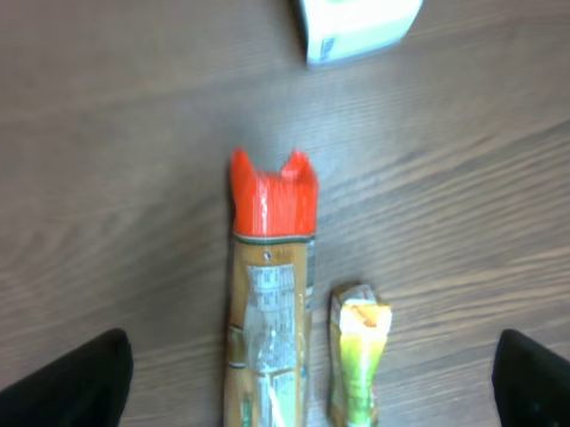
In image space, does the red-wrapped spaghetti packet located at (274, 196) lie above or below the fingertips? above
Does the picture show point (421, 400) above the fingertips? no
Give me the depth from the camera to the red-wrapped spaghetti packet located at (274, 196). ~28.8 cm
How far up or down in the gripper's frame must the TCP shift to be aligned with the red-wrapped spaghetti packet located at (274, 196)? 4.2 cm down
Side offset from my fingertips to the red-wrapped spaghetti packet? 2.3 cm left
